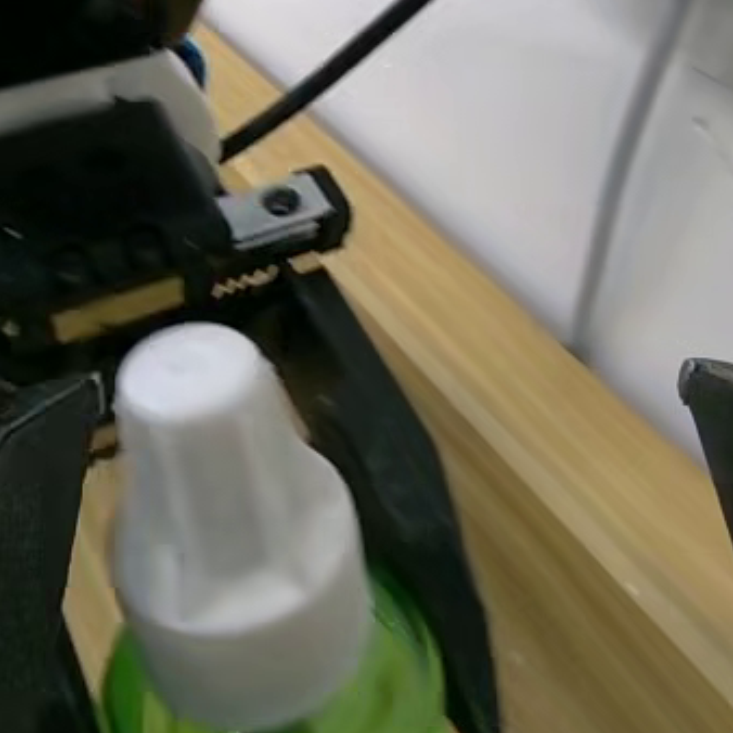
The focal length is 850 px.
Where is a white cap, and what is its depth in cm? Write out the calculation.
Location: (239, 569)
Edge pixels: (199, 323), (264, 730)
Size in the image = √((264 − 199)² + (730 − 323)²) = 412 px
Actual size ≈ 4.4 cm
Depth = focal length × actual size / size in the image = 850 × 4.4 / 412 = 9.1 cm
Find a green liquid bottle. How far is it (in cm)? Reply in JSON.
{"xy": [272, 690], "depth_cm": 8.8}
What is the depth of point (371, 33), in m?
0.200
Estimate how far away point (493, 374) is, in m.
0.313
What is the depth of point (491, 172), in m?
0.357
